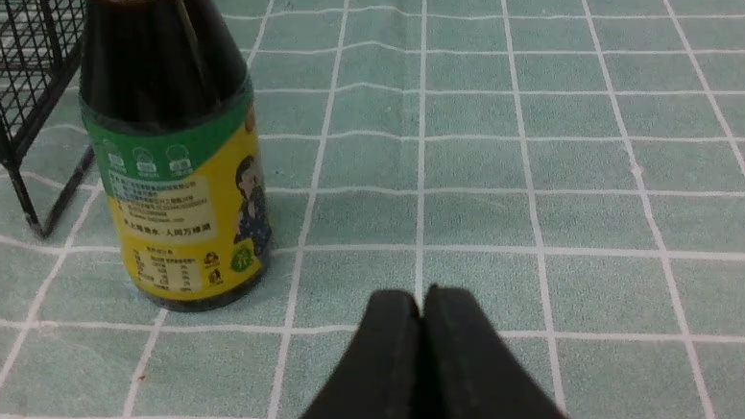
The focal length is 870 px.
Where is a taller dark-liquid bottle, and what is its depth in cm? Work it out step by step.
Pixel: (169, 84)
Edges: (82, 65), (226, 24)
Apparent size = √((226 − 82)² + (65 − 24)²) = 150 px
Actual size ≈ 4.6 cm
Depth = focal length × actual size / apparent size = 870 × 4.6 / 150 = 26.7 cm
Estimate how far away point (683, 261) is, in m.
0.34
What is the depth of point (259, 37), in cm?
49.3
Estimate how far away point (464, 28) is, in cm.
50.2
